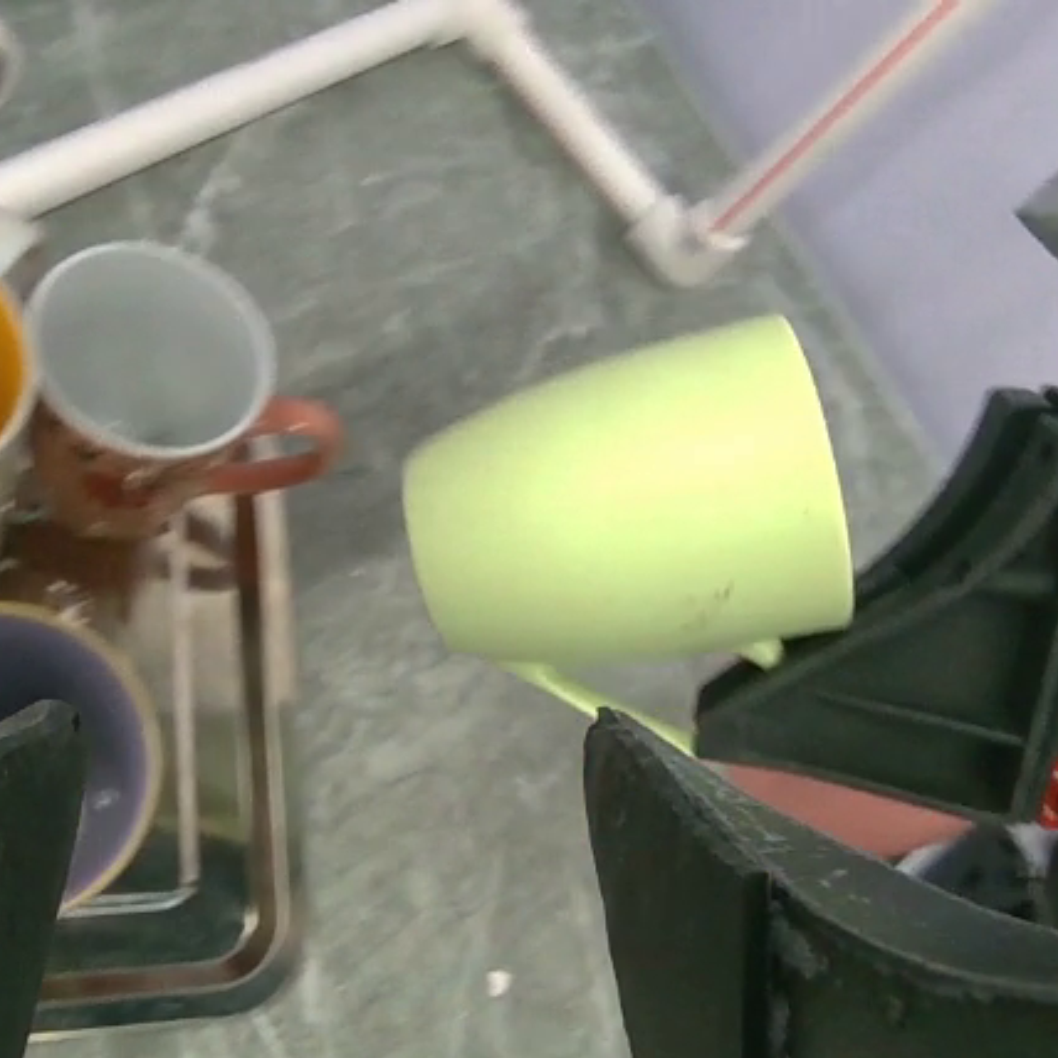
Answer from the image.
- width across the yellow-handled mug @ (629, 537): 4.0in
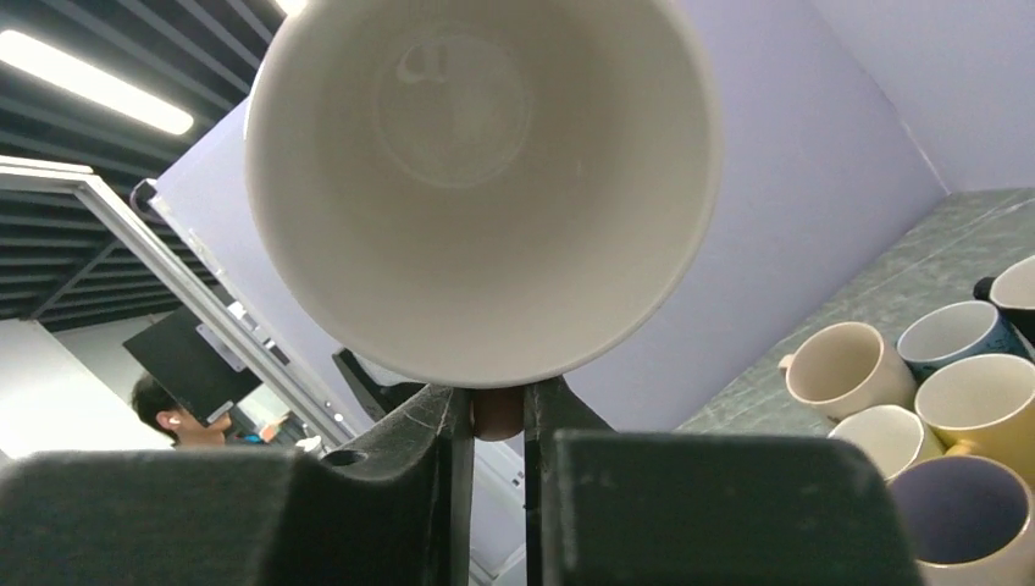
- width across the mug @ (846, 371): 3.6in
